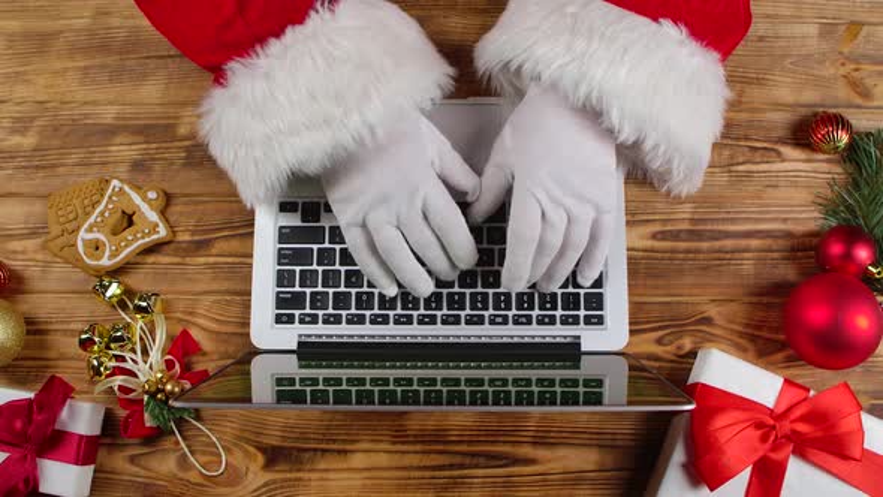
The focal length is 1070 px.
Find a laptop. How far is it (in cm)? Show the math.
Position in the image: (439, 328)
Edge pixels: (255, 310), (690, 404)
Apparent size = √((690 − 255)² + (404 − 310)²) = 445 px
Physical size ≈ 34.9 cm
Distance = focal length × physical size / apparent size = 1070 × 34.9 / 445 = 83.9 cm
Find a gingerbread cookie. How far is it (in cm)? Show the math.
Position in the image: (105, 223)
Edge pixels: (50, 232), (162, 216)
Apparent size = √((162 − 50)² + (232 − 216)²) = 113 px
Physical size ≈ 9.5 cm
Distance = focal length × physical size / apparent size = 1070 × 9.5 / 113 = 90.0 cm
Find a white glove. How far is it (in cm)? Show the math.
Position in the image: (551, 192)
Edge pixels: (550, 89), (552, 289)
Apparent size = √((552 − 550)² + (289 − 89)²) = 200 px
Physical size ≈ 15.0 cm
Distance = focal length × physical size / apparent size = 1070 × 15.0 / 200 = 80.2 cm
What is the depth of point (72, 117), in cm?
92.8
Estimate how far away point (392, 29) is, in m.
0.79
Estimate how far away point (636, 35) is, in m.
0.75
